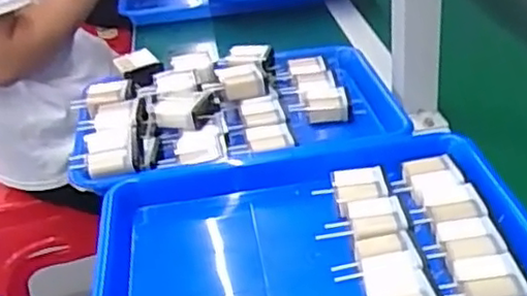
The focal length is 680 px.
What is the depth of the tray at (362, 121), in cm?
73.3
